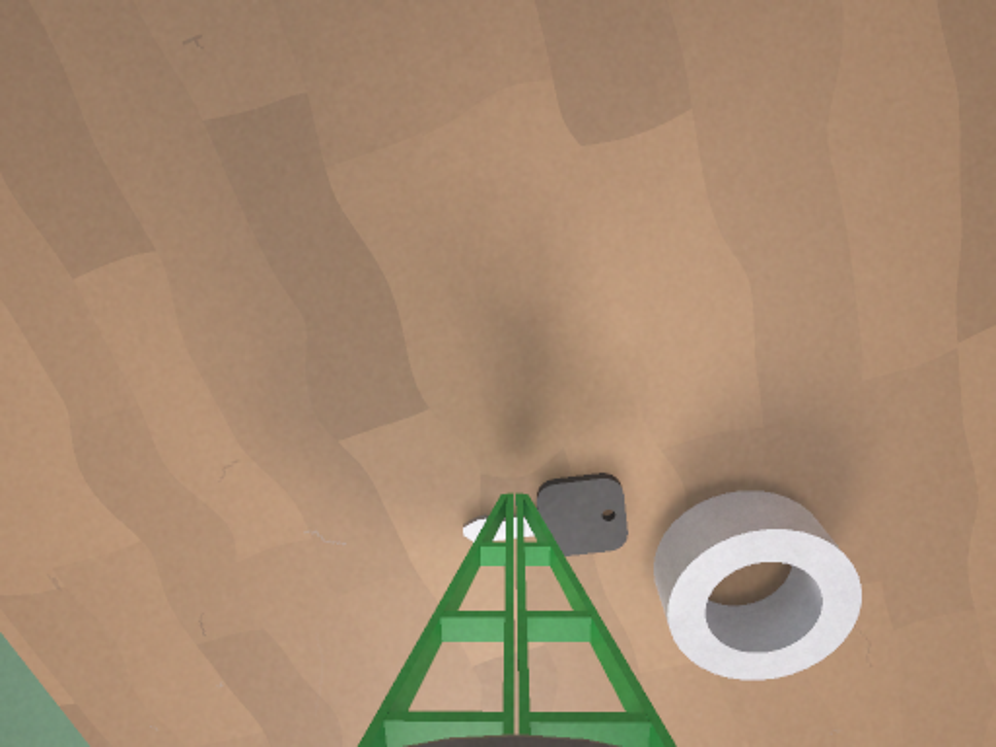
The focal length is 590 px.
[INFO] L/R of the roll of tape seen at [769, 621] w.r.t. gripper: Right
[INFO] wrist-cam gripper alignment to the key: Right by 18 mm, down by 7 mm
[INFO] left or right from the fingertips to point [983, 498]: Right
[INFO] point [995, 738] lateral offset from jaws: Right by 167 mm
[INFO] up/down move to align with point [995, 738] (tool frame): Down by 96 mm
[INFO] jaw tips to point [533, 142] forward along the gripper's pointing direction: 8 mm
